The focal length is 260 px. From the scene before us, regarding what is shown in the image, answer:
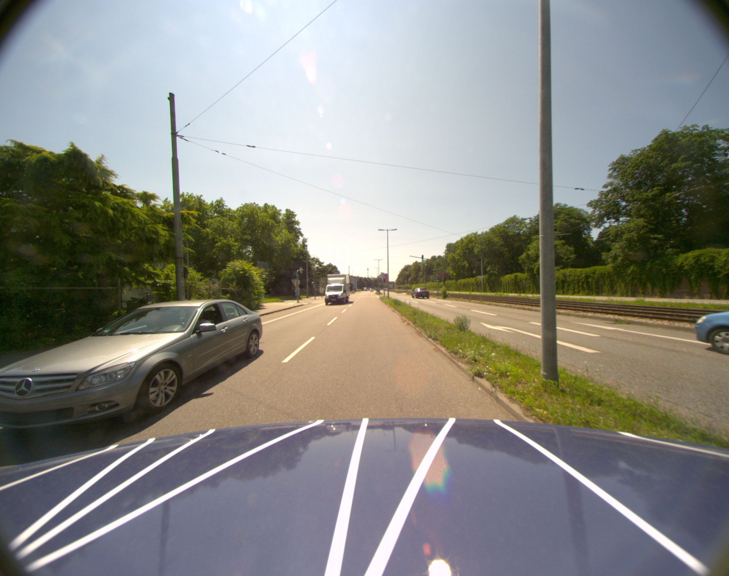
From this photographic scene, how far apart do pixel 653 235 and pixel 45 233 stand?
114 feet

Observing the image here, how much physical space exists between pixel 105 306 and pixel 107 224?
113 inches

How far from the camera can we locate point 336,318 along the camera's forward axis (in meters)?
14.8

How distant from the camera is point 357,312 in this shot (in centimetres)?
1793

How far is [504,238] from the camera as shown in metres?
48.4

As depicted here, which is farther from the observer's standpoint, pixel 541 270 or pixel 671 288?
pixel 671 288

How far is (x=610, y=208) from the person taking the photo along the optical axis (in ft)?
80.6

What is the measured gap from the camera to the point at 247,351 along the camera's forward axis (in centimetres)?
584

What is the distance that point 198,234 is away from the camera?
45501 mm

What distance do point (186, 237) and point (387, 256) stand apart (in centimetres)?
2166

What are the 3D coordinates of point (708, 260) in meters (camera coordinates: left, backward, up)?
(-22.80, -17.03, 2.04)

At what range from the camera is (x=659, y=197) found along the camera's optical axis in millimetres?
21567

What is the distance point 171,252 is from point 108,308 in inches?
169

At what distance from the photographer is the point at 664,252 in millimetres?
20760

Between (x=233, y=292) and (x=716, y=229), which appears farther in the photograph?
(x=716, y=229)

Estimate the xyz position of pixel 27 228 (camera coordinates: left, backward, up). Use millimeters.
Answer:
(9175, -6945, 1680)

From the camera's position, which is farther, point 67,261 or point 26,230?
point 67,261

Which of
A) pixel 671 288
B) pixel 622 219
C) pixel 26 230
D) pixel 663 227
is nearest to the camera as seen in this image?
pixel 26 230

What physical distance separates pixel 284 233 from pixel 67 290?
164 feet

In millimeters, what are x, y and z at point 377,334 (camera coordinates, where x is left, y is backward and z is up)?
(-401, -9267, -1586)

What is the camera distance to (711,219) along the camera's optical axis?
20.3 m

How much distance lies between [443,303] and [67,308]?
77.9 feet

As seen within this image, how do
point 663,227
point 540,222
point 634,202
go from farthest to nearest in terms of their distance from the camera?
point 634,202
point 663,227
point 540,222
